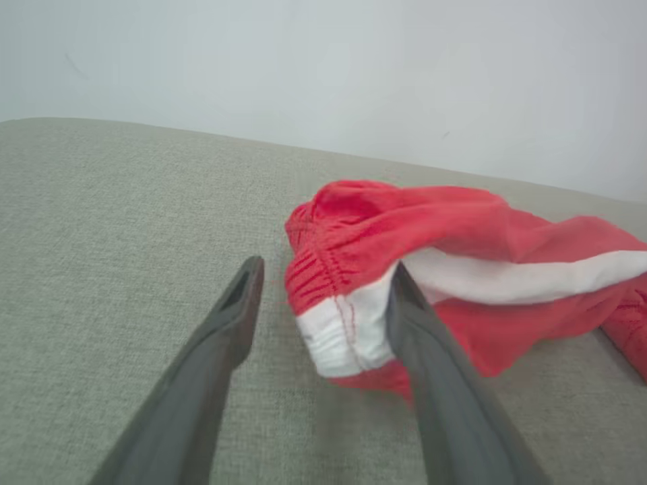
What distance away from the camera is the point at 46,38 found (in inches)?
17.47

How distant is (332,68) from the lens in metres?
0.49

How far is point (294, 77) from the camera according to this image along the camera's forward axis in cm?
49.1

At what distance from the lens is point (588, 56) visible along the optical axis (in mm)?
488

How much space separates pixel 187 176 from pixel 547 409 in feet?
0.93

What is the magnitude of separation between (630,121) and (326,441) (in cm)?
71.8

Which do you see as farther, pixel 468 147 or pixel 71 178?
pixel 468 147

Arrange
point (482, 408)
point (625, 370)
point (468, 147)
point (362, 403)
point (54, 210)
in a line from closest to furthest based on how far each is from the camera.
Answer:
point (482, 408) → point (362, 403) → point (625, 370) → point (54, 210) → point (468, 147)

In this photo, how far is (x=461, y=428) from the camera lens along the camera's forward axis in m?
0.06

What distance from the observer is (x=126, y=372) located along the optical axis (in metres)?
0.14

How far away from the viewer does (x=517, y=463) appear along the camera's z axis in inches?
2.00

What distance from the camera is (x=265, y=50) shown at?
47.1 centimetres

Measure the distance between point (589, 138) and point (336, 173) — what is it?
515 mm

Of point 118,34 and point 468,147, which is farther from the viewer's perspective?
point 468,147

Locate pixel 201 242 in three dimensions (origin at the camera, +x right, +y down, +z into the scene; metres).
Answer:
(-0.077, 0.000, 0.205)

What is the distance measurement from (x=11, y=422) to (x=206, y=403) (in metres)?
0.11

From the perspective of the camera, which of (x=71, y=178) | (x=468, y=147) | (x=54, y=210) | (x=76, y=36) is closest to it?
(x=54, y=210)

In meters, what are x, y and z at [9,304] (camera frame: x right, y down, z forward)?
(-0.155, 0.030, 0.151)

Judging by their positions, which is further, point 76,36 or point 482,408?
point 76,36

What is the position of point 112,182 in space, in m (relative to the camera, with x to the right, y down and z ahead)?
(-0.162, -0.047, 0.247)

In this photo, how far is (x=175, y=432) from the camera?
0.06m

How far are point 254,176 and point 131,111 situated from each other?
35.4cm

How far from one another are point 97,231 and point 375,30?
0.45 metres
